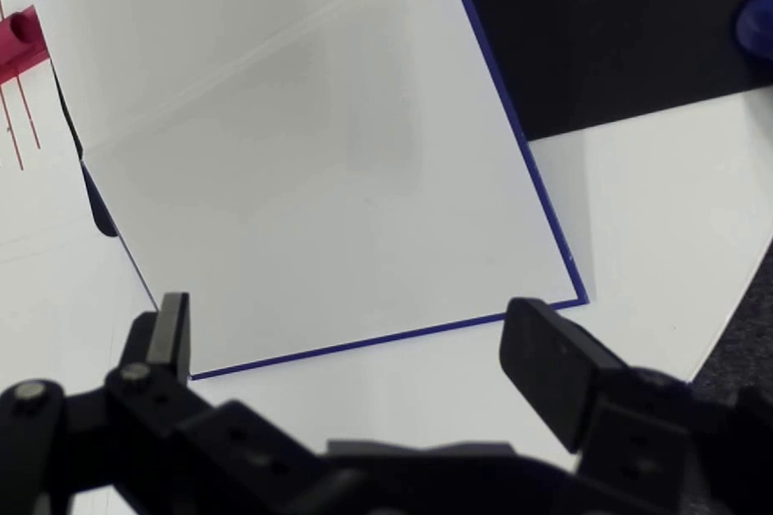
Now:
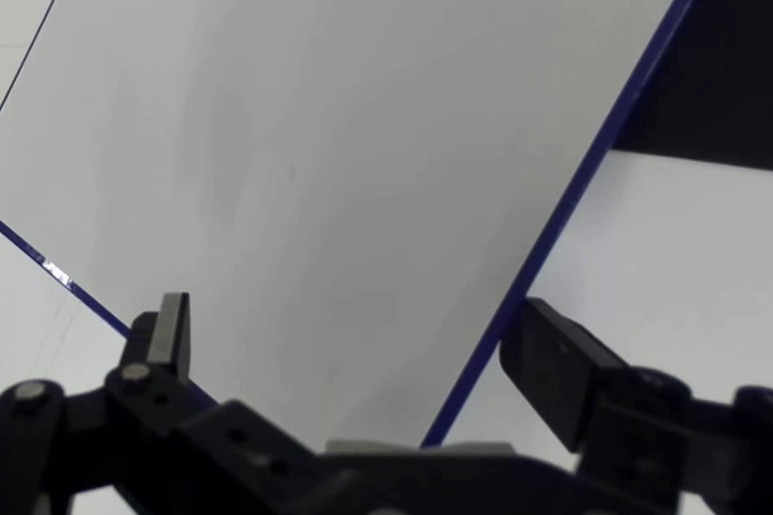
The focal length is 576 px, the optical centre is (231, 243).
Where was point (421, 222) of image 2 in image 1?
[337, 251]
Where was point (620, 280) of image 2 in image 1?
[460, 237]
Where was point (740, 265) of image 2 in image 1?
[510, 203]
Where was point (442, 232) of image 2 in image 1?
[352, 252]
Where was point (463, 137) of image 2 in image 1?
[338, 190]
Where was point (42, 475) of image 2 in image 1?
on the gripper
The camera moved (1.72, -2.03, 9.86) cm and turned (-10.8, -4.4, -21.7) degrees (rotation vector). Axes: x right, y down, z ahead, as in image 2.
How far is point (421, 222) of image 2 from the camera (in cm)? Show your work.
Match in image 1: (337, 251)
Lens distortion: small
Without the rotation = (337, 251) rotated by (10.8, 4.4, 21.7) degrees = (393, 192)
Disparity in y = 192 - 222 = -30 px
Pixels from centre = 192 - 243 = -51 px
Depth = (focal length * move down - pixels from centre * move ahead) / disparity = (576 * (-2.03) - (-51) * 9.86) / (-30) = (-1169.28 - (-502.86)) / (-30) = -666.42 / (-30) = 22.2 cm
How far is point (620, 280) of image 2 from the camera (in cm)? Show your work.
Match in image 1: (460, 237)
Lens distortion: small
Without the rotation = (460, 237) rotated by (10.8, 4.4, 21.7) degrees = (519, 226)
Disparity in x = 519 - 620 = -101 px
Pixels from centre = 519 - 231 = 288 px
Depth = (focal length * move right - pixels from centre * move ahead) / disparity = (576 * 1.72 - 288 * 9.86) / (-101) = (990.72 - 2839.68) / (-101) = -1848.96 / (-101) = 18.3 cm
